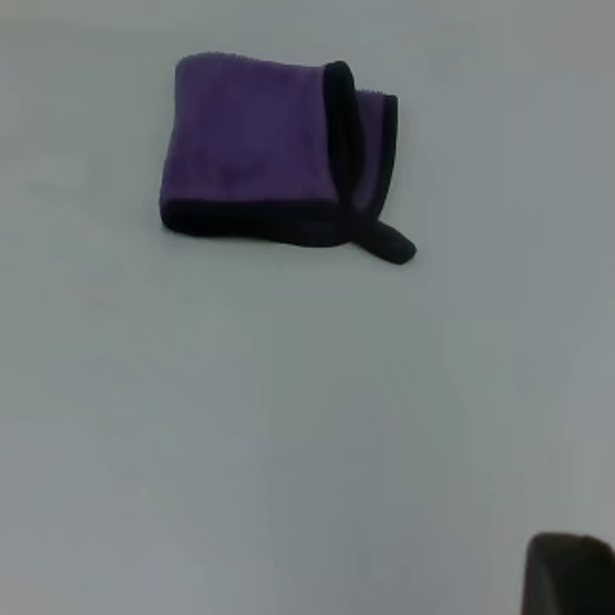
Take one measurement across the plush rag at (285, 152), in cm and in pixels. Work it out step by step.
Physical size ≈ 11.5 cm
Opposite edges: (171, 138), (392, 166)
Apparent size = √((392 - 171)² + (166 - 138)²) = 223 px
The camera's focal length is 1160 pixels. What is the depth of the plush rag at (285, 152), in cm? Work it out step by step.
Distance from the camera = focal length × physical size / apparent size = 1160 × 11.5 / 223 = 59.8 cm
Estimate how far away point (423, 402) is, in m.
0.533
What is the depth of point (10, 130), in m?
0.617
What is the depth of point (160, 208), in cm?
57.7
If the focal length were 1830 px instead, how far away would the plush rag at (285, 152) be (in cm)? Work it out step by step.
Distance from the camera = focal length × physical size / apparent size = 1830 × 11.5 / 223 = 94.4 cm
